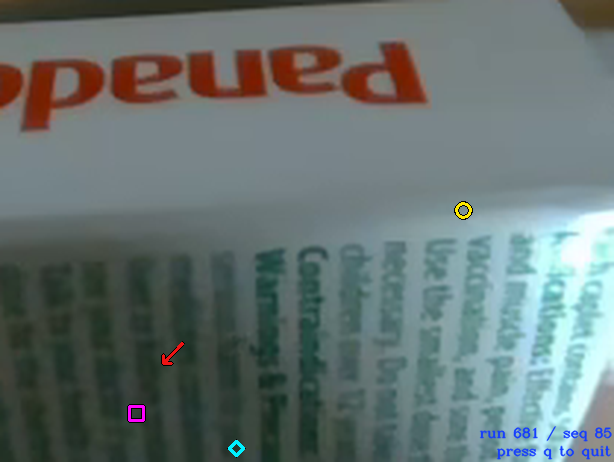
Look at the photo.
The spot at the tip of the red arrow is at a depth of 0.05 metres.
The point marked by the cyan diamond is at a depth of 0.06 metres.
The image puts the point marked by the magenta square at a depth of 0.06 metres.
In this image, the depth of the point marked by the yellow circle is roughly 0.05 metres.
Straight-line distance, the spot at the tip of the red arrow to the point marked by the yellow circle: 0.02 metres.
